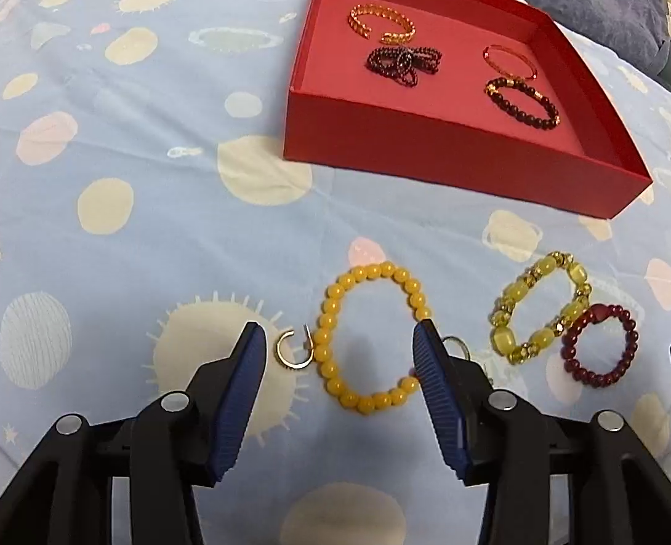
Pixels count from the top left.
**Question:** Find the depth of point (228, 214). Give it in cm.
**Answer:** Point (228, 214) has a depth from the camera of 17.9 cm.

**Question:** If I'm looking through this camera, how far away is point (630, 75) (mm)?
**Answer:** From the lens, point (630, 75) is about 378 mm away.

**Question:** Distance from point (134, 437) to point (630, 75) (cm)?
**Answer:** The 3D distance between point (630, 75) and point (134, 437) comes to 65.5 cm.

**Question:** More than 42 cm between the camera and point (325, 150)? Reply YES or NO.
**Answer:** NO.

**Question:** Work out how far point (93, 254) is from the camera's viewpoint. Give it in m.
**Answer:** Seen from the camera, point (93, 254) lies at a depth of 0.157 m.

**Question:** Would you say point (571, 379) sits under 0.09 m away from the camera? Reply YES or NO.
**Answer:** NO.

